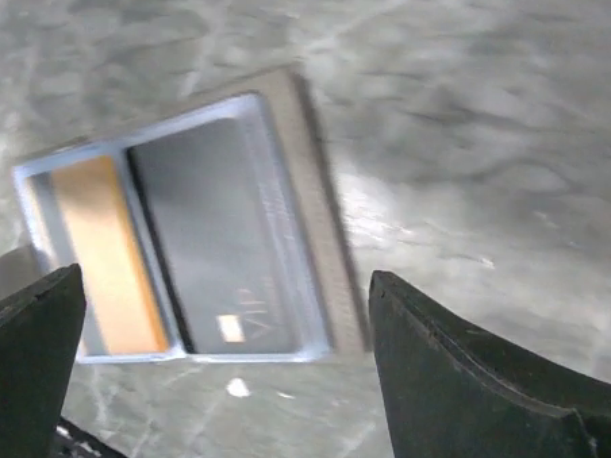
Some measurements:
Q1. Estimate the true distance between the spot at column 114, row 269 and the spot at column 421, row 61. Answer in meters. A rough figure will do.
A1. 0.15 meters

Q2. how far between the spot at column 310, row 318 and the spot at column 492, row 369
Answer in meters. A rough figure will do.
A2. 0.13 meters

Q3. How far does the camera sit from the spot at column 189, row 293? Answer in meters. A rough figure will do.
A3. 0.22 meters

Q4. How far is it from the spot at column 96, row 331 over to the spot at column 189, row 293? Answer in meters. A rough figure will do.
A4. 0.06 meters

Q5. Could you estimate how far the spot at column 421, row 61 is from the camera? Answer in meters. A rough figure will do.
A5. 0.18 meters

